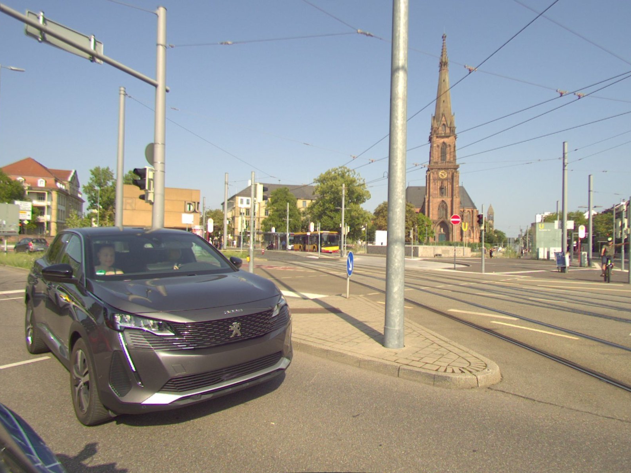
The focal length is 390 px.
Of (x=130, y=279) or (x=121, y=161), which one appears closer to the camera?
(x=130, y=279)

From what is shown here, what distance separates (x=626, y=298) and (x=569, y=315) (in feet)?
16.4

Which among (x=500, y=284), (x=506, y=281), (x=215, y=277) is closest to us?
(x=215, y=277)

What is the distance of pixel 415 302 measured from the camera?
385 inches

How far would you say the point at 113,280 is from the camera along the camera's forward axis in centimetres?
507

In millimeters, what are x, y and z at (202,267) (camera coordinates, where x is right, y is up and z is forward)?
(-1292, -343, 4557)

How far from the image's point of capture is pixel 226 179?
3470 cm

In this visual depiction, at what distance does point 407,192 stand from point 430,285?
9.97m

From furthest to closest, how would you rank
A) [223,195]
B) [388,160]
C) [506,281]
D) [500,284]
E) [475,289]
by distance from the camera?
1. [223,195]
2. [506,281]
3. [500,284]
4. [475,289]
5. [388,160]

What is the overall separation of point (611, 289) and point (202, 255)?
15198mm

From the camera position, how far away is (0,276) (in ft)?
51.0

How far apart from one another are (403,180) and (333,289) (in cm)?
824

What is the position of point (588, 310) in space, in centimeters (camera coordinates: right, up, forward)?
(632, -166, 883)

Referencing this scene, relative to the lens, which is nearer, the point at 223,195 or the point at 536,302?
the point at 536,302

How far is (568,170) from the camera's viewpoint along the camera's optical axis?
2321 cm

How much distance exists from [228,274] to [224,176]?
3140 centimetres

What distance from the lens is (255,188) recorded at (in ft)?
39.4

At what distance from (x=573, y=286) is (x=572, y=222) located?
10434mm

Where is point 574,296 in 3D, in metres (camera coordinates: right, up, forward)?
(7.83, -1.77, 11.56)

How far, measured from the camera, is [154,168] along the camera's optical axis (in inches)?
400

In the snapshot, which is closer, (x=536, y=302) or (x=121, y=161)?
(x=536, y=302)

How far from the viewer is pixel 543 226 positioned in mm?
43576

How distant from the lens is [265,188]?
12242mm
